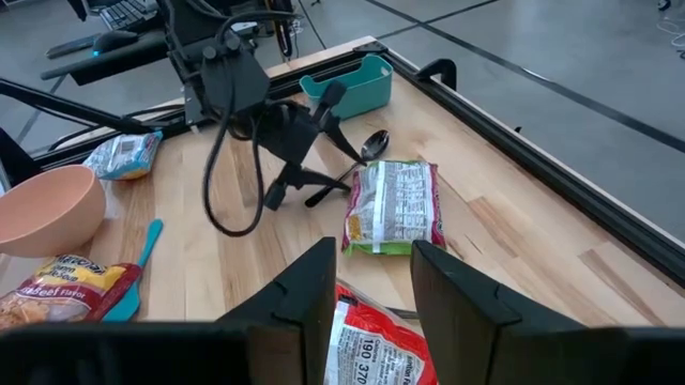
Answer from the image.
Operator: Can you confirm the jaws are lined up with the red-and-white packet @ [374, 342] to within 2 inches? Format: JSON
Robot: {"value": false}
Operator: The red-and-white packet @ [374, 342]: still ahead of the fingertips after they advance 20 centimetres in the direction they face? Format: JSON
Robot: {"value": false}
